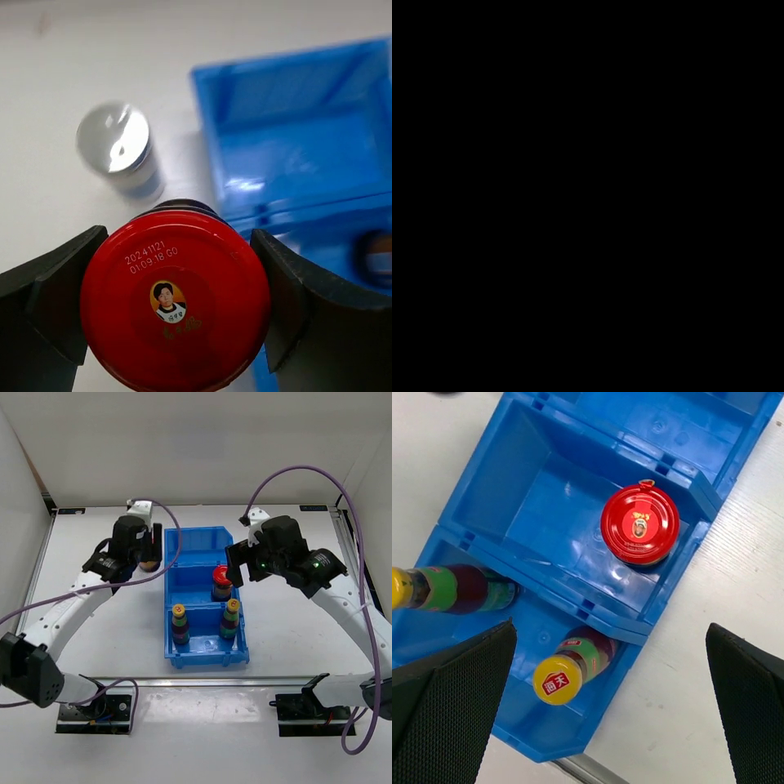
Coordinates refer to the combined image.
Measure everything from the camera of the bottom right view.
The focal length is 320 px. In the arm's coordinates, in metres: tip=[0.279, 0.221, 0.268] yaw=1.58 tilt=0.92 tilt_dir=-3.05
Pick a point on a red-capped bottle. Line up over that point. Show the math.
Red-capped bottle: at (640, 524)
Spot straight below the gripper: (640, 611)
Gap right in the image ≈ 0.008 m
Gap up in the image ≈ 0.076 m
Image right, in the arm's axes = (cos(yaw), sin(yaw)) = (cos(1.58), sin(1.58)) = (-0.009, 1.000)
Image up, in the arm's axes = (-sin(yaw), cos(yaw)) = (-1.000, -0.009)
Move = gap right * image right + gap up * image up = 0.008 * (-0.009, 1.000) + 0.076 * (-1.000, -0.009) = (-0.076, 0.007) m
Target = tip + move = (0.279, 0.221) + (-0.076, 0.007) = (0.203, 0.228) m
Length of the move = sqrt((-0.076)^2 + 0.007^2) = 0.076 m
Lined up already (within 0.02 m)? 0.076 >= 0.02, so no
